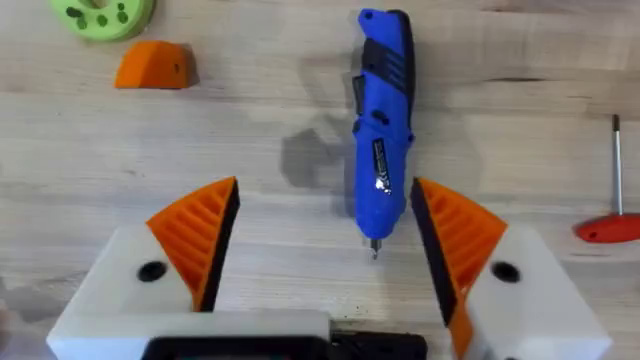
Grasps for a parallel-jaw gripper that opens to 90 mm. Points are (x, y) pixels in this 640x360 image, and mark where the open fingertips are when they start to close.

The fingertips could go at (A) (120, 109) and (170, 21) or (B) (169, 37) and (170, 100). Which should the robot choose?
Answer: A

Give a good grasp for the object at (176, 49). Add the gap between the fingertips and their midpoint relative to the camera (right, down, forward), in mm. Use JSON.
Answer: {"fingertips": [[140, 24], [159, 108]], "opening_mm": 65, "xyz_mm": [-139, -86, 292]}

